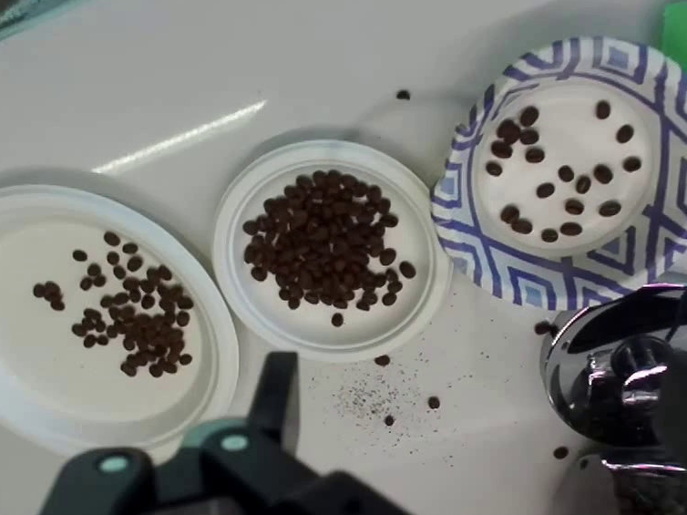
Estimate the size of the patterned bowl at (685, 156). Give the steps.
True span ~ 14.2 cm
Opposite edges: (484, 93), (674, 262)
Apparent span = sqrt((674 - 484)**2 + (262 - 93)**2) = 254 px
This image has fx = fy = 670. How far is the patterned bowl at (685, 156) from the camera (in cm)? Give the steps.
Distance = focal length * true span / apparent span = 670 * 14.2 / 254 = 37.5 cm
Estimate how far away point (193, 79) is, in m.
0.384
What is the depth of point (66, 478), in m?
0.106
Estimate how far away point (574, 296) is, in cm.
38.8
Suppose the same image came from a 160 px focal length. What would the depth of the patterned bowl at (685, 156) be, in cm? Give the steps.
Distance = focal length * true span / apparent span = 160 * 14.2 / 254 = 8.9 cm
